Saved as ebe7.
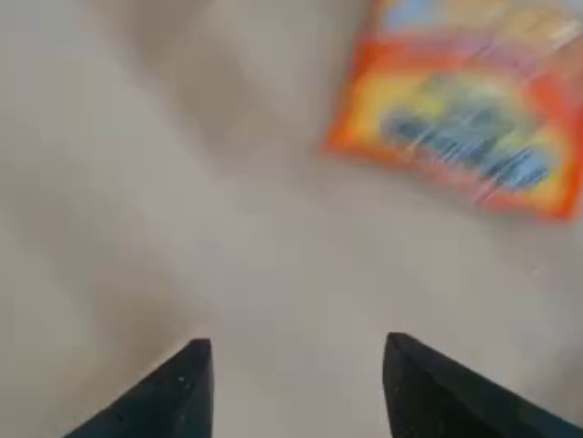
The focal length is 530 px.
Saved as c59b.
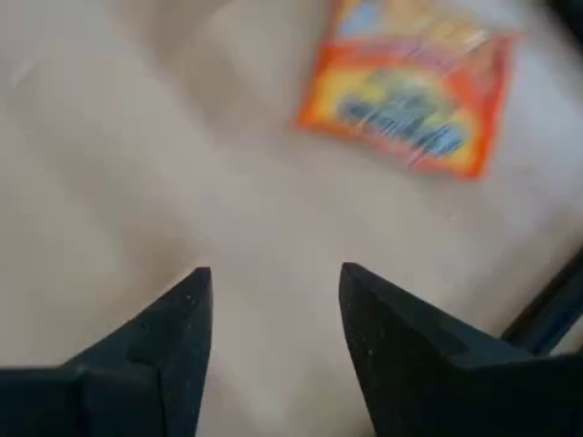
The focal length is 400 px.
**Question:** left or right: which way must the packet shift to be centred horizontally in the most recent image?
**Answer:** Left.

